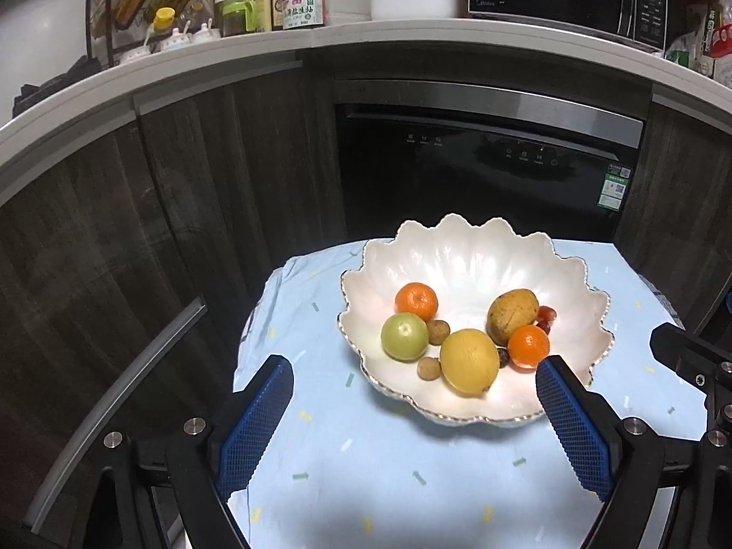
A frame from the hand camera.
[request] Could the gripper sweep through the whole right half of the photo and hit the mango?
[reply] Yes
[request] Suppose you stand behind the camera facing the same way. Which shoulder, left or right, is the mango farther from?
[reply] Left
